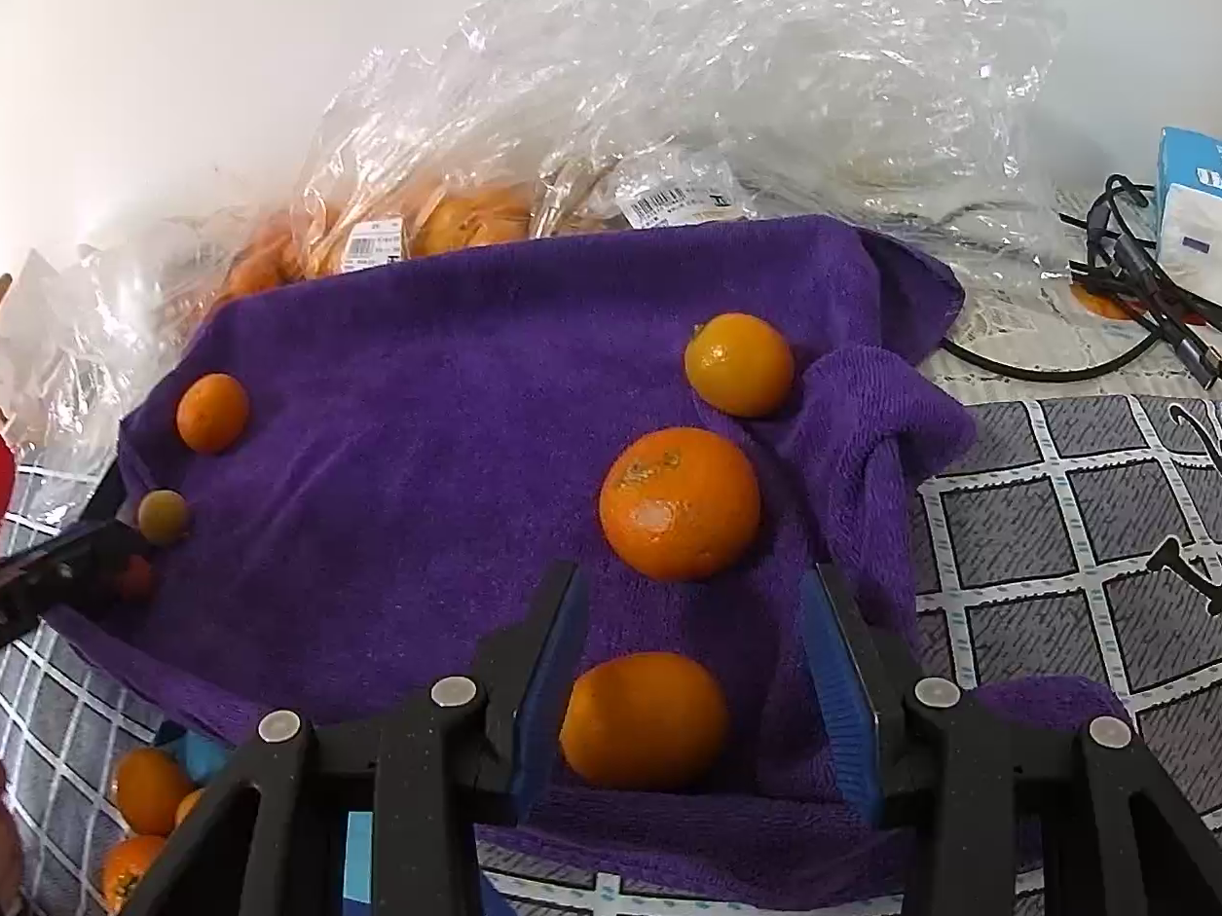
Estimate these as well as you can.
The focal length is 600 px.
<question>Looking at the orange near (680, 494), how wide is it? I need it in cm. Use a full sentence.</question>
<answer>From the image, the width of the orange near (680, 494) is estimated at 4.1 centimetres.</answer>
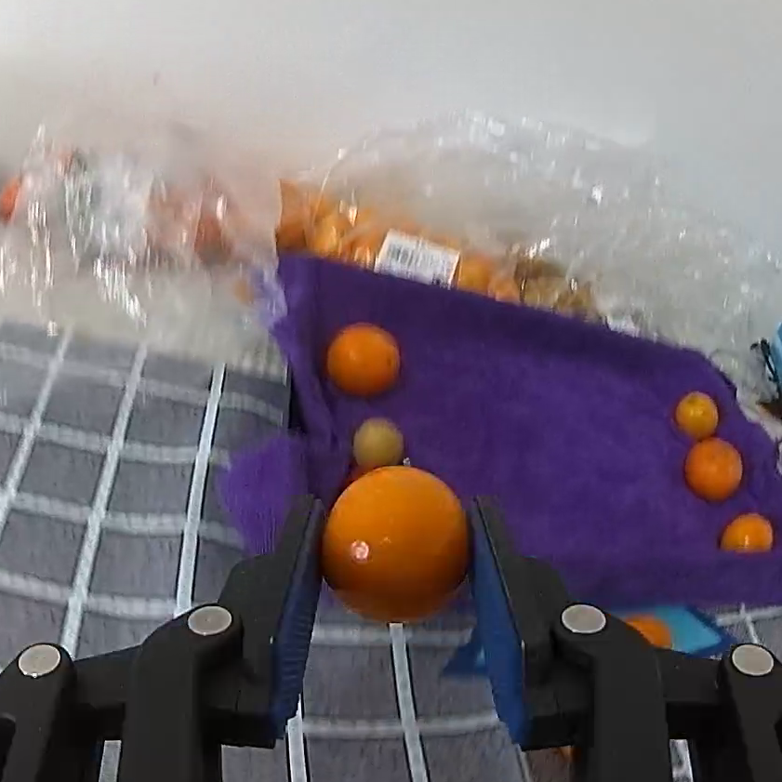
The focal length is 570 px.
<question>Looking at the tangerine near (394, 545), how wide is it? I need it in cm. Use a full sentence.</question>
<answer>From the image, the width of the tangerine near (394, 545) is estimated at 2.7 centimetres.</answer>
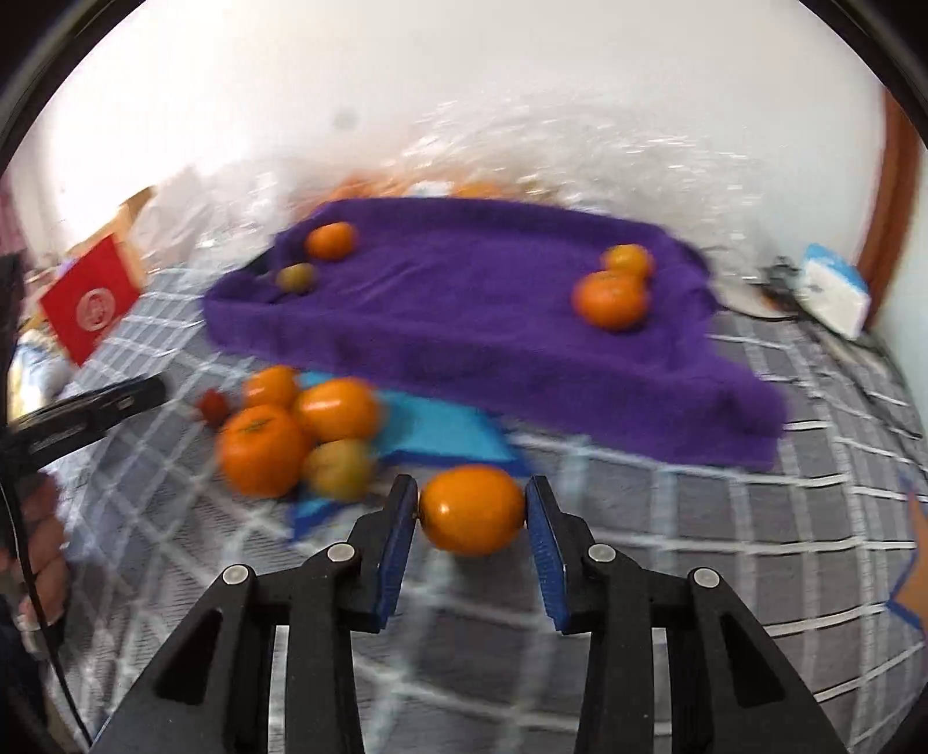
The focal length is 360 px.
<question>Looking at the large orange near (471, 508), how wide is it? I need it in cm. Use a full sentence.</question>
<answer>From the image, the width of the large orange near (471, 508) is estimated at 3.3 centimetres.</answer>
